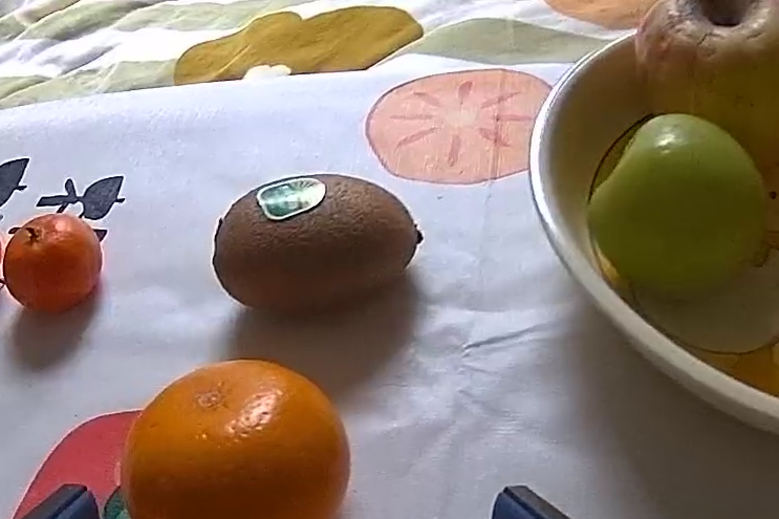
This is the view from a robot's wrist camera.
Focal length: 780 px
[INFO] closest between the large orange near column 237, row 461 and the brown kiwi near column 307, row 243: large orange
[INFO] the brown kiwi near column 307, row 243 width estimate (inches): 1.7
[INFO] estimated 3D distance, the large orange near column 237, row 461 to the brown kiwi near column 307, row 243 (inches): 3.3
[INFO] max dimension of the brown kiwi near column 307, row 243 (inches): 2.6
